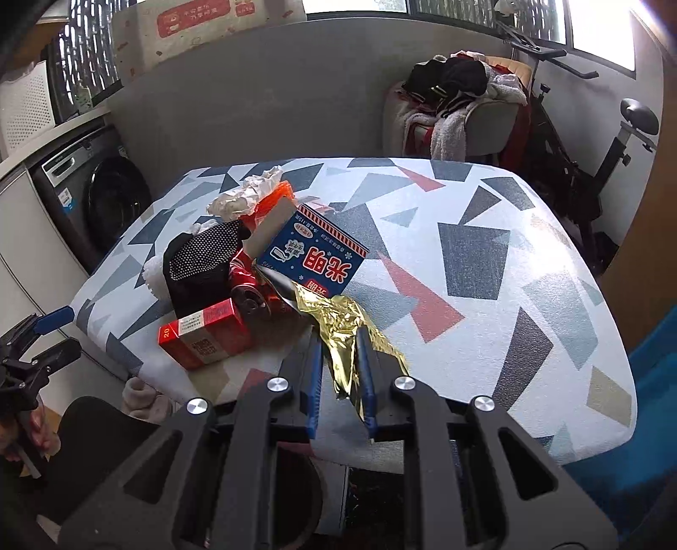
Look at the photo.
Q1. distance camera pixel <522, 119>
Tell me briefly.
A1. Measured from the camera, pixel <522, 119> is 72.2 cm away.

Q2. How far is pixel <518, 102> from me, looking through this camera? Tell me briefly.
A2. Pixel <518, 102> lies at roughly 66.4 cm from the camera.

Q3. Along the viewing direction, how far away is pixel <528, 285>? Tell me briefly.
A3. The distance between the lens and pixel <528, 285> is 26.0 cm.

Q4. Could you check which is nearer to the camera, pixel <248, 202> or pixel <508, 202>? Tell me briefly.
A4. Between pixel <248, 202> and pixel <508, 202>, the lens is nearest to pixel <248, 202>.

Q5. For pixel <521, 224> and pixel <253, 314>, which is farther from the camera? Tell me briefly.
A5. Between pixel <253, 314> and pixel <521, 224>, the one that lies farther from the camera is pixel <521, 224>.

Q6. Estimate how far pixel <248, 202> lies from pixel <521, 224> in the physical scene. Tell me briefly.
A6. Pixel <521, 224> and pixel <248, 202> sit about 40.9 cm from each other.

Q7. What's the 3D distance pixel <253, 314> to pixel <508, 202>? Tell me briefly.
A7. The vector from pixel <253, 314> to pixel <508, 202> has a length of 44.9 cm.

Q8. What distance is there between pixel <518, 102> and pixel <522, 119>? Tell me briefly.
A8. A straight line from pixel <518, 102> to pixel <522, 119> would be 8.7 cm long.

